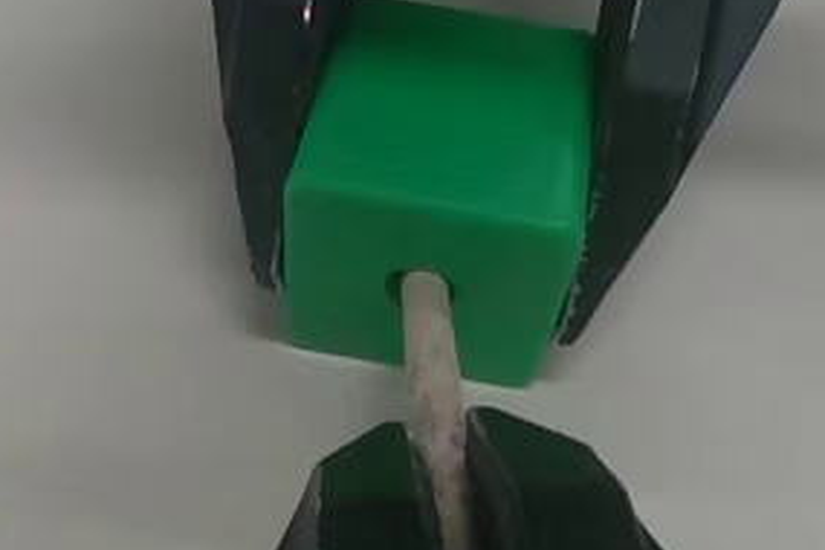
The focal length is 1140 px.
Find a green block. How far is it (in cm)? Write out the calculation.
Pixel: (444, 149)
Edges: (296, 164), (584, 215)
Size in the image = √((584 − 296)² + (215 − 164)²) = 292 px
True size ≈ 2.7 cm
Distance = focal length × true size ÷ size in the image = 1140 × 2.7 ÷ 292 = 10.5 cm
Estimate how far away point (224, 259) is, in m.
0.135
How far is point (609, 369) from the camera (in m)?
0.127
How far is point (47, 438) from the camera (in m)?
0.121
